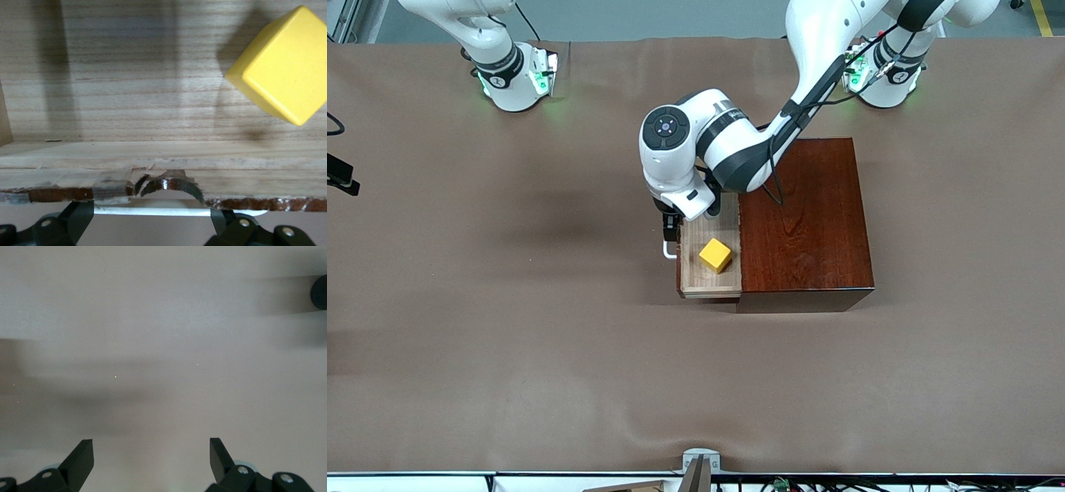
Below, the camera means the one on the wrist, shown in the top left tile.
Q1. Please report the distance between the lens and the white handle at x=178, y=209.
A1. 16.8 centimetres.

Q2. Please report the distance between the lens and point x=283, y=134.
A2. 17.2 centimetres.

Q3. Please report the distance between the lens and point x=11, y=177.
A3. 11.2 centimetres.

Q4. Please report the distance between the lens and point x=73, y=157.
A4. 14.2 centimetres.

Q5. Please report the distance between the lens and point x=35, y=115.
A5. 17.9 centimetres.

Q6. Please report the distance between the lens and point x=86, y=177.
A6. 11.0 centimetres.

